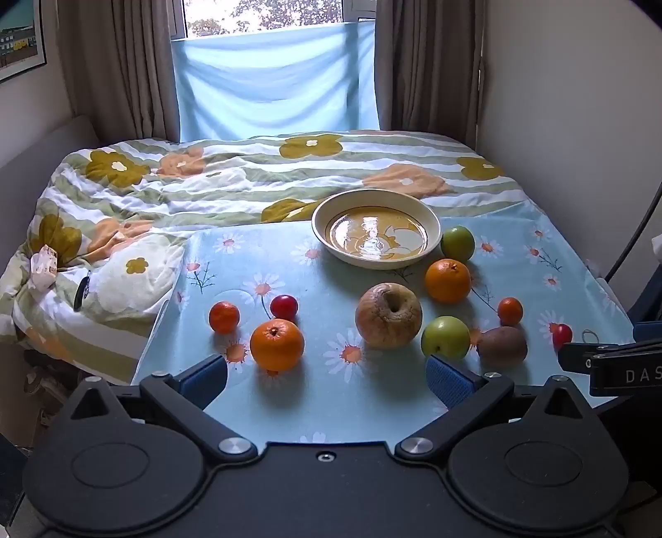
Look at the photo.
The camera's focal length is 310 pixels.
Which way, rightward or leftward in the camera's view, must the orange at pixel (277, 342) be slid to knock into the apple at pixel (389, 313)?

Rightward

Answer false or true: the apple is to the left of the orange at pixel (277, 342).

False

